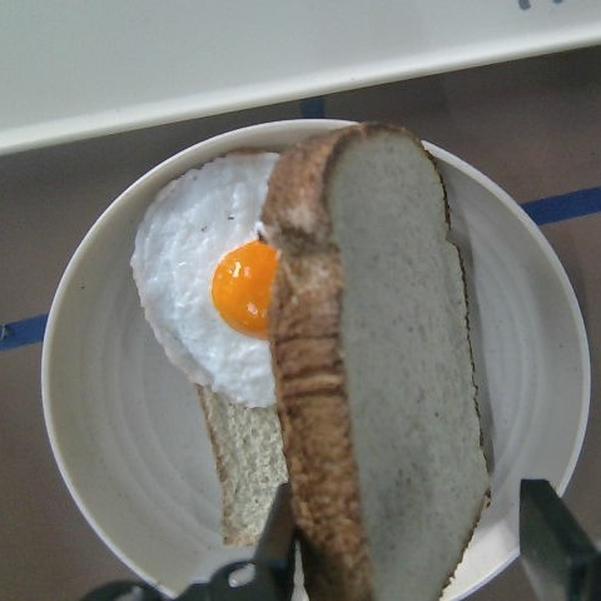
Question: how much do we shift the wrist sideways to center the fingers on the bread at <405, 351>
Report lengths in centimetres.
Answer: 0.3 centimetres left

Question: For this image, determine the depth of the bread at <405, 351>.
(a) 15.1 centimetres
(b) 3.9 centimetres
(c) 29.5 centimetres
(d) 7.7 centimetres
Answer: a

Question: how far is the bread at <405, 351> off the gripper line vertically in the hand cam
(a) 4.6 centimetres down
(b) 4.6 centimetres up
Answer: b

